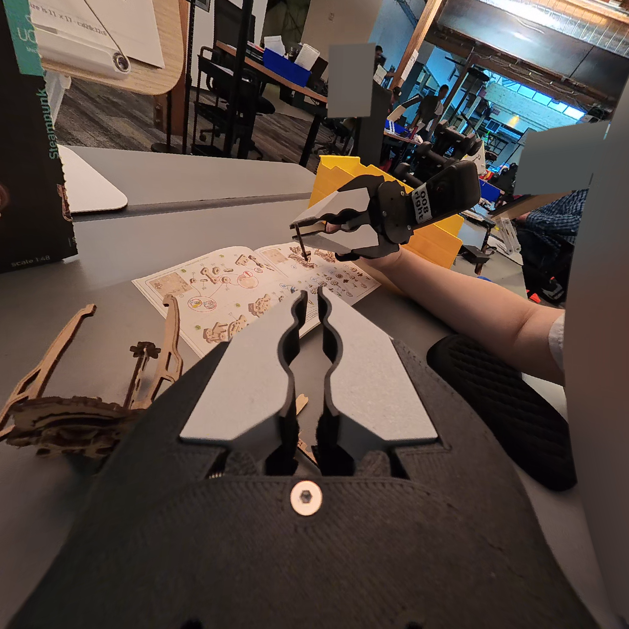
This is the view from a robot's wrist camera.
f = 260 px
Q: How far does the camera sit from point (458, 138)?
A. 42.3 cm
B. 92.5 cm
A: B. 92.5 cm
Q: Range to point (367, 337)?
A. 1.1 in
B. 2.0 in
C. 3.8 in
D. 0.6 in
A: C. 3.8 in
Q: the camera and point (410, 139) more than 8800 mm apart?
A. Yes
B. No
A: B. No
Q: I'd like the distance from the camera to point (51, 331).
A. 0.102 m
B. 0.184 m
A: B. 0.184 m
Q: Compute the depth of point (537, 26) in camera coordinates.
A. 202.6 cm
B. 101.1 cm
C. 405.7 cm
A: C. 405.7 cm
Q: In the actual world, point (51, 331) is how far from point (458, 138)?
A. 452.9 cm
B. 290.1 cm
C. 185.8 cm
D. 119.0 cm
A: D. 119.0 cm
